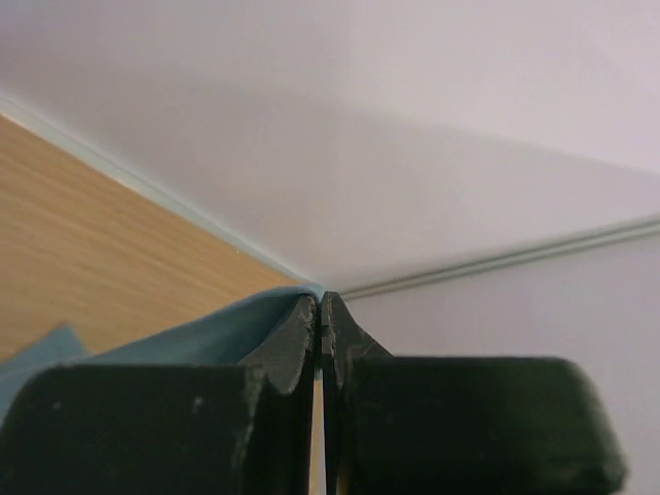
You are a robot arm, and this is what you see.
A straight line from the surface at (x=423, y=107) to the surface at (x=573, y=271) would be 531 mm long.
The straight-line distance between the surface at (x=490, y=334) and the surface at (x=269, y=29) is 743 mm.
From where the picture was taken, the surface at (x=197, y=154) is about 659 mm away.
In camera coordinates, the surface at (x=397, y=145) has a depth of 632 mm.
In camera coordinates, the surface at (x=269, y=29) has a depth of 470 mm.
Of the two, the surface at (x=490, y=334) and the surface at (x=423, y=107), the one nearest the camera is the surface at (x=423, y=107).
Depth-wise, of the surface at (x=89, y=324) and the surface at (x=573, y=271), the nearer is the surface at (x=89, y=324).
